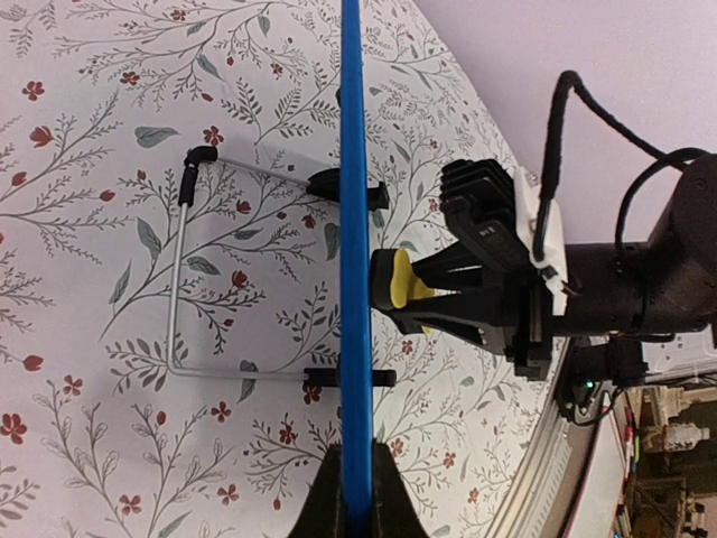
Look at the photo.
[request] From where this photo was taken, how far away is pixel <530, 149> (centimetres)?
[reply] 62.3
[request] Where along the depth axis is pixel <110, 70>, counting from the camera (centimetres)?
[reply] 21.5
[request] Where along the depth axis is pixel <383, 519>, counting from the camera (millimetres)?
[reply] 60
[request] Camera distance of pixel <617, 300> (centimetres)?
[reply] 17.4
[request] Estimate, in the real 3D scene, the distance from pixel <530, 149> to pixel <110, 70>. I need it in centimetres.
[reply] 64.6
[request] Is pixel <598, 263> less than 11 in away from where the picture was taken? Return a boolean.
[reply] true
